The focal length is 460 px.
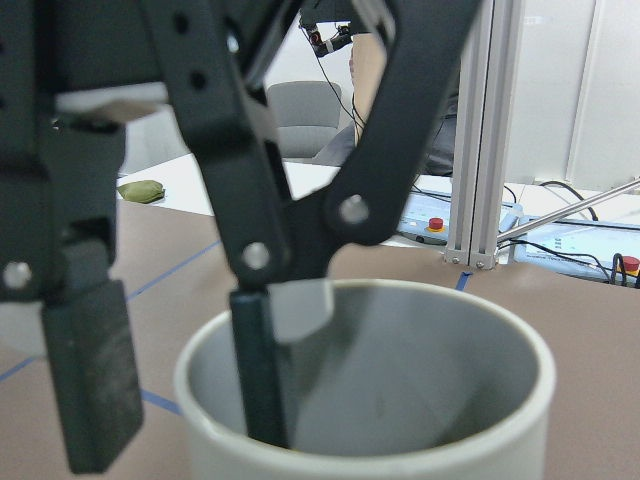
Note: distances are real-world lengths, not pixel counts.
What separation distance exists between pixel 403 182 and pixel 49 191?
71mm

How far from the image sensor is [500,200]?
1.944ft

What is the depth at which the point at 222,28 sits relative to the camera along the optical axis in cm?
8.6

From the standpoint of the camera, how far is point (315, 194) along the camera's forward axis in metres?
0.10

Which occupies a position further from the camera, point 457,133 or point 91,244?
point 457,133

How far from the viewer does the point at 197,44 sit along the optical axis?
0.280ft

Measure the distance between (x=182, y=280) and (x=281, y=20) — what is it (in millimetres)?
603

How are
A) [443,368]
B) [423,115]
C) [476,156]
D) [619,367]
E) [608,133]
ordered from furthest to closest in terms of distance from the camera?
1. [608,133]
2. [476,156]
3. [619,367]
4. [443,368]
5. [423,115]

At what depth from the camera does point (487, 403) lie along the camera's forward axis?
0.13 m

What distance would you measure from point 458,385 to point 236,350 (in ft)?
0.23

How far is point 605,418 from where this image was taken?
0.40 meters

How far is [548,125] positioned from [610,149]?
0.984 ft

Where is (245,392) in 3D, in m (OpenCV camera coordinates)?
(-0.016, 0.033, 0.100)

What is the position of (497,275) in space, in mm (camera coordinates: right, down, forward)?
(237, 50, 622)

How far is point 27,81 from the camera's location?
8.8 centimetres

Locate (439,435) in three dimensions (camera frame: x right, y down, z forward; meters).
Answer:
(0.036, 0.060, 0.141)

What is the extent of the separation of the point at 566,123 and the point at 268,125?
2476mm

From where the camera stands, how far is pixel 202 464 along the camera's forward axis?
94 millimetres

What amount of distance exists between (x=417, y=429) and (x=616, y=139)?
247.7 cm

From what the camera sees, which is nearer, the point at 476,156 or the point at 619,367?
the point at 619,367

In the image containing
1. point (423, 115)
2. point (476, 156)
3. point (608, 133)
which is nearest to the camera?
point (423, 115)

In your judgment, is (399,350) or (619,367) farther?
(619,367)

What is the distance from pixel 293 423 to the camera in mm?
104
